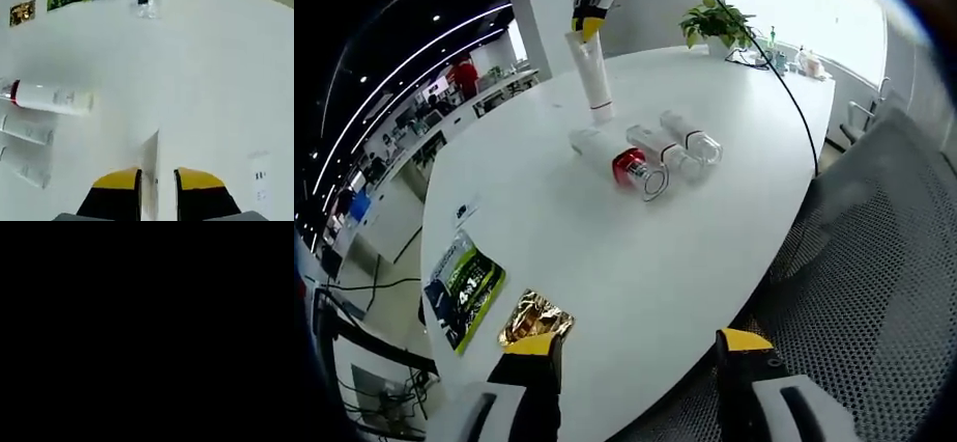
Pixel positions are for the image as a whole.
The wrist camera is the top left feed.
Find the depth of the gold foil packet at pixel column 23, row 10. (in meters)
0.308 meters
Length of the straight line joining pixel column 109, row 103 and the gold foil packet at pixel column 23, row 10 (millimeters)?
287 millimeters
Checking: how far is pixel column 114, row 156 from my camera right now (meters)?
0.279 meters
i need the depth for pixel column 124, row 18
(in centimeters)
33.5 centimeters
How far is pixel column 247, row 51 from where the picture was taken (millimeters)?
361 millimeters
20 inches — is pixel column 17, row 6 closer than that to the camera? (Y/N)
Y
